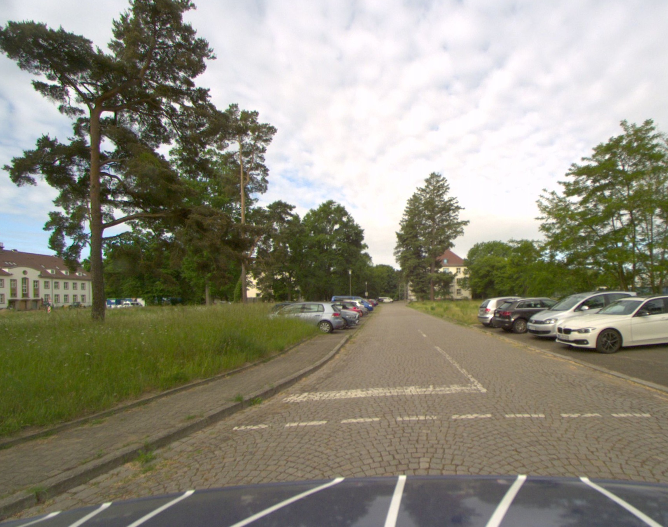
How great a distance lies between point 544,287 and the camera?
56.7 ft

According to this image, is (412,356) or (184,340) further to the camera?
(412,356)

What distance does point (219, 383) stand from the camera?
7.20 meters

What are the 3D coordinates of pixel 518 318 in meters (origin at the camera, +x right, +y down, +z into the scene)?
(7.48, 2.19, 13.02)

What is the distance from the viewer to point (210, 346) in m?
8.02

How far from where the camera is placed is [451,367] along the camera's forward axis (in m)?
7.84

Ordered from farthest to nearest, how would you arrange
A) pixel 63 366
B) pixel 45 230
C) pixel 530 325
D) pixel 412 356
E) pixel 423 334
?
pixel 45 230
pixel 423 334
pixel 530 325
pixel 412 356
pixel 63 366

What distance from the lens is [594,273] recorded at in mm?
18393

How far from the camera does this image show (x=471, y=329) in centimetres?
1711

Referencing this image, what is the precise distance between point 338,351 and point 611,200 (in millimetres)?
16226

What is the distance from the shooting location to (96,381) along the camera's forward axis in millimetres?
6660

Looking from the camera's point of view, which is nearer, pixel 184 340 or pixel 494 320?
pixel 184 340

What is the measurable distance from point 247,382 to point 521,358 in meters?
6.84

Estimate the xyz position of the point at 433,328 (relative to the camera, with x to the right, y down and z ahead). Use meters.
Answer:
(5.27, 3.42, 17.69)

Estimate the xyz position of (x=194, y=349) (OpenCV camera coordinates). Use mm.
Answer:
(-2947, 1946, 8396)

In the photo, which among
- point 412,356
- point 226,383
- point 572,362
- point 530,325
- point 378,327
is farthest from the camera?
point 378,327

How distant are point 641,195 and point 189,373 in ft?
60.2

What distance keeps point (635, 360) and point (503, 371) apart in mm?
3678

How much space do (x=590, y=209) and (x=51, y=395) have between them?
23044mm

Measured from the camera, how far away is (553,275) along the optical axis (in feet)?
58.4

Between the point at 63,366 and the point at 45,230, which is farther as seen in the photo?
the point at 45,230

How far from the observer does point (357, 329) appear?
19.2 m

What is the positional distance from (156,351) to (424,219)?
74680 millimetres
